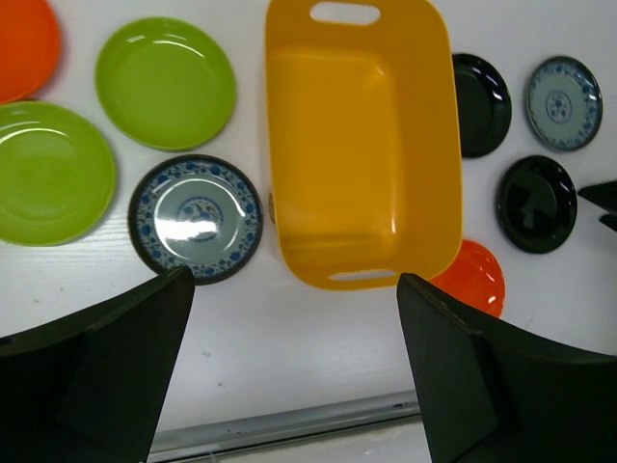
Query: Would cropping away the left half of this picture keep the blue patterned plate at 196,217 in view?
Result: no
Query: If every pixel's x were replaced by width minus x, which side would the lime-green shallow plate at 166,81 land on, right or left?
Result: right
